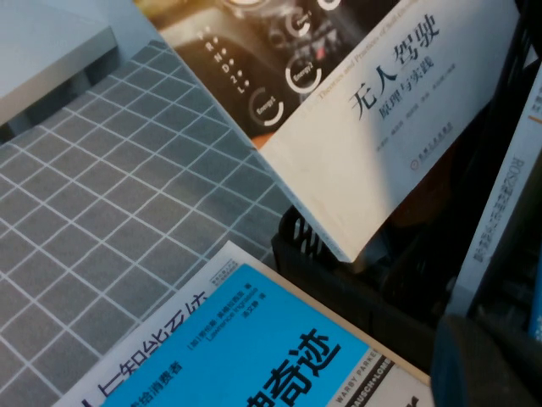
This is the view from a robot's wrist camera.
(1) How far back from the lens is the book at column 364, row 127? (Unit: m) Reply in plain English.
Solution: It's roughly 0.299 m from the lens.
(2) How far back from the lens is the spot at pixel column 472, row 270? (Unit: m) Reply in plain English.
Solution: It's roughly 0.310 m from the lens.
(3) How far back from the lens is the spot at pixel column 362, row 79? (Unit: m) Reply in plain English.
Solution: It's roughly 0.293 m from the lens.
(4) How far back from the lens is the spot at pixel column 148, row 76? (Unit: m) Reply in plain English.
Solution: It's roughly 0.692 m from the lens.
(5) How far back from the lens is the spot at pixel column 124, row 177? (Unit: m) Reply in plain English.
Solution: It's roughly 0.566 m from the lens.
(6) How far back from the lens is the spot at pixel column 299, row 148? (Unit: m) Reply in plain English.
Solution: It's roughly 0.280 m from the lens.
